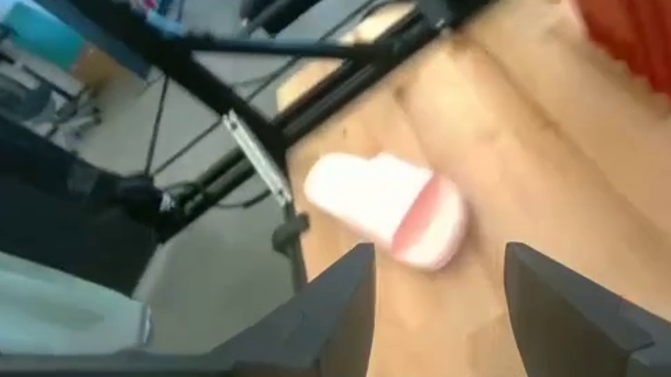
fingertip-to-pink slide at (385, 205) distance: 13.7 inches
